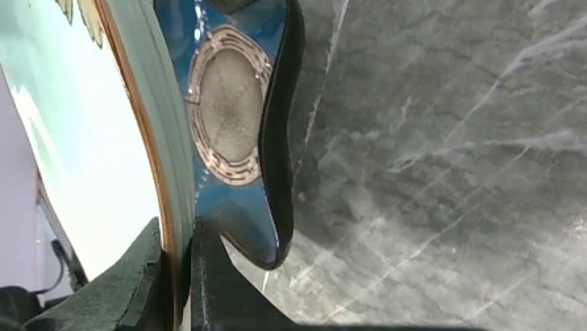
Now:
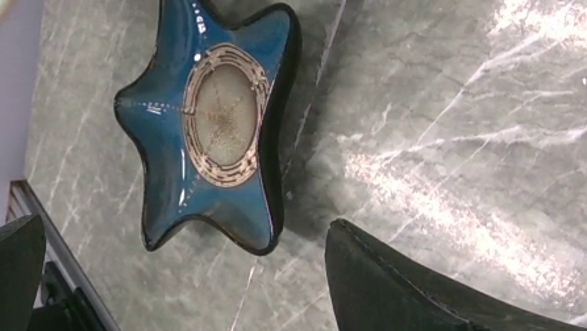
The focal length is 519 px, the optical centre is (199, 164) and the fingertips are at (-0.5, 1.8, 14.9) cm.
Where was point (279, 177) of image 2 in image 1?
[288, 177]
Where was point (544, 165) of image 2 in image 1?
out of view
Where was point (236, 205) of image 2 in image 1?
[243, 207]
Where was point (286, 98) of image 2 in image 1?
[290, 90]
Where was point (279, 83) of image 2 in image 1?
[280, 76]
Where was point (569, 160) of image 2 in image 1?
out of view
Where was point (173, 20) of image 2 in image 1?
[167, 1]
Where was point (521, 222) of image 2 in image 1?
[571, 248]
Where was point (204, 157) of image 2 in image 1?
[212, 151]
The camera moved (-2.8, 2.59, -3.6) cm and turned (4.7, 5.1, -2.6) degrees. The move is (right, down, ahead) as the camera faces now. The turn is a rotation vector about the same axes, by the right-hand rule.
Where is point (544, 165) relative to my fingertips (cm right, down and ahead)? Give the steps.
In image 1: out of view, so can't triangulate
Depth ~ 22.1 cm
Right of the camera ~ 14.9 cm
Down from the camera ~ 0.0 cm
Offset = (right, down, depth) - fingertips = (14.9, 0.0, 22.1) - (-0.5, 1.8, 14.9) = (15.4, -1.8, 7.2) cm
Would closing now pinch that exact spot? no
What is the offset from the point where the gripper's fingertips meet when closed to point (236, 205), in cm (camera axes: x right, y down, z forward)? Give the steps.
In image 1: (243, 207)
Lens distortion: small
With the camera's turn undone = (243, 207) rotated by (-4.7, -5.1, 2.6) degrees = (194, 251)
Disparity in y = 251 - 205 = 46 px
Pixels from centre = 251 - 164 = 87 px
Depth = (focal length * move down - pixels from centre * move ahead) / disparity = (519 * 2.59 - 87 * (-3.6)) / 46 = (1344.21 - (-313.2)) / 46 = 1657.41 / 46 = 36.0 cm
Right of the camera = (x - centre x) * depth / focal length = (236 - 199) * 36.0 / 519 = 2.6 cm
Down from the camera = (y - centre y) * depth / focal length = (205 - 164) * 36.0 / 519 = 2.8 cm
Offset = (right, down, depth) - fingertips = (2.6, 2.8, 36.0) - (-0.5, 1.8, 14.9) = (3.1, 1.0, 21.1) cm
Would closing now pinch that exact spot? no
